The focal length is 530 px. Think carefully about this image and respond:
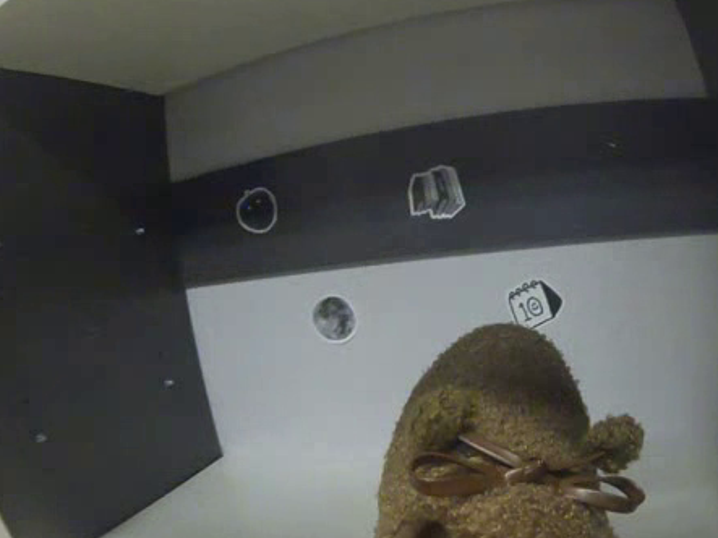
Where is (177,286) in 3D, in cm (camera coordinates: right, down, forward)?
(-18.1, 1.5, 49.8)

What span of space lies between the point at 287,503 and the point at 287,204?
0.295 metres

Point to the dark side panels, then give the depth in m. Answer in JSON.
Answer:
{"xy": [54, 308], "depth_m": 0.357}

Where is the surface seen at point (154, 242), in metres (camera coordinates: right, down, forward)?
(-0.196, -0.034, 0.476)

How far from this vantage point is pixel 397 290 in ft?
1.410

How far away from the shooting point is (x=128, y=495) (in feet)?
1.249

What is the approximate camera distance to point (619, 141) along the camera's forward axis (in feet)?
1.159

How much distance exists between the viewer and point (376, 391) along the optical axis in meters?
0.446

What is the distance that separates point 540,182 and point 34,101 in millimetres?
415

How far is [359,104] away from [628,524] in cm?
42.5

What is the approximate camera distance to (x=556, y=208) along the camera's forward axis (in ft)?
1.238

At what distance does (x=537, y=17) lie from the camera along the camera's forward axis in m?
0.363

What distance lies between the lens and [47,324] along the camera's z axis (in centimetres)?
34.7

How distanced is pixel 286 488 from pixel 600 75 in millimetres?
479

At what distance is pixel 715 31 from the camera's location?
0.848 feet
